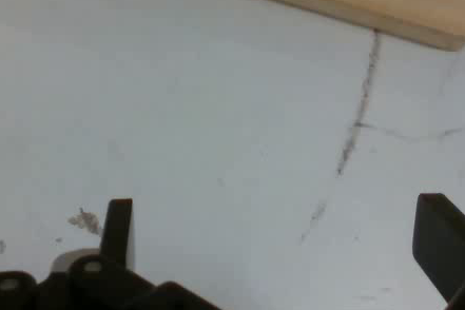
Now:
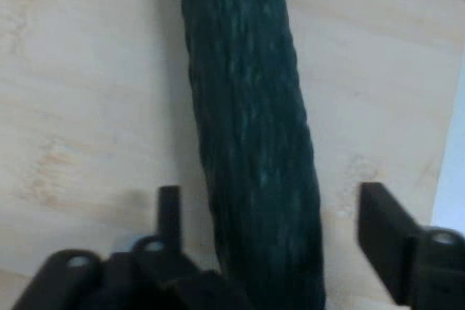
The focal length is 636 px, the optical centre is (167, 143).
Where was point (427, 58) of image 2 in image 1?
out of view
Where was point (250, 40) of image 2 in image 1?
out of view
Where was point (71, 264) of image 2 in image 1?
on the gripper
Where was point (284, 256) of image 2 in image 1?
out of view
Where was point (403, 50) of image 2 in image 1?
out of view
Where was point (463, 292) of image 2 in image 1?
on the gripper
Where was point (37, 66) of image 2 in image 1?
out of view
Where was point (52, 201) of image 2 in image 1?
out of view
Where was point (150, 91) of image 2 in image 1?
out of view
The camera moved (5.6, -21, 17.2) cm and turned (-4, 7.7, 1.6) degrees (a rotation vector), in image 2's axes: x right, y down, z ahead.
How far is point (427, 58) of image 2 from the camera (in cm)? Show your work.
Match in image 1: out of view, so can't triangulate
Estimated depth ≈ 23.2 cm
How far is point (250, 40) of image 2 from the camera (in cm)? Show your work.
Match in image 1: out of view, so can't triangulate
Estimated depth ≈ 19.0 cm
